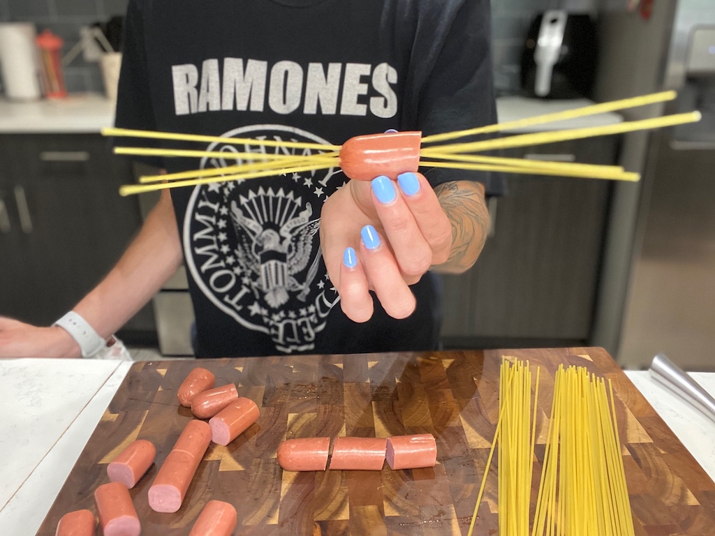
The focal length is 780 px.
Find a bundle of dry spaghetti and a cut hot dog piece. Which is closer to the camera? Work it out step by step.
Bundle of dry spaghetti: pixel (389, 151), depth: about 37.2 cm
Cut hot dog piece: pixel (179, 467), depth: about 42.2 cm
Compare the depths: 37.2 < 42.2
Answer: bundle of dry spaghetti
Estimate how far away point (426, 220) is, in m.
0.380
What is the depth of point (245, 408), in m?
0.461
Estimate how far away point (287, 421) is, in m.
0.468
